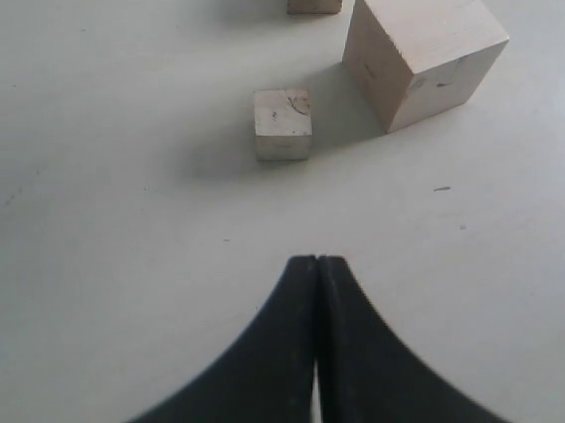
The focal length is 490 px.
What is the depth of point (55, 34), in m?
0.41
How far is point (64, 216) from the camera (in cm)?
33.7
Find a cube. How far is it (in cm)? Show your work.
Pixel: (425, 41)
Endpoints: (355, 81), (482, 4)
Size in the image = sqrt((482 - 355)^2 + (81 - 4)^2) = 149 px
Physical size: about 11.0 cm
Depth = focal length * physical size / size in the image = 490 * 11.0 / 149 = 36.2 cm
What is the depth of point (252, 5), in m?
0.44
